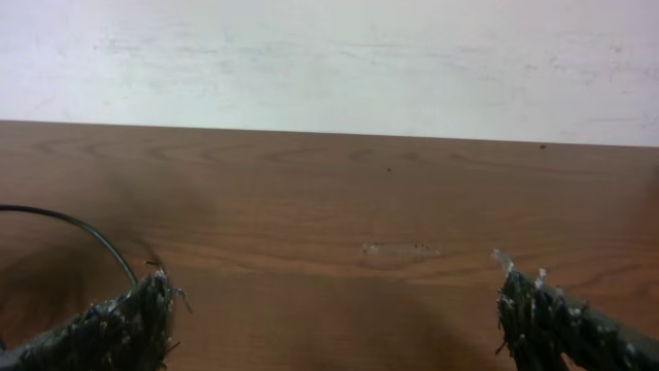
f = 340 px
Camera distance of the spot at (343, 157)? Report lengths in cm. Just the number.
52.4

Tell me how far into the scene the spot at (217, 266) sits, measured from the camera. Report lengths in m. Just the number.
0.323

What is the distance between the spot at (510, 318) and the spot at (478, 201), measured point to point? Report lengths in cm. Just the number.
37.1

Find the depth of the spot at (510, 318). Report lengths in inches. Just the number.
3.4

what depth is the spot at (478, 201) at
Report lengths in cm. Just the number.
42.6

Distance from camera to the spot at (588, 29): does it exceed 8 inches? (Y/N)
Y

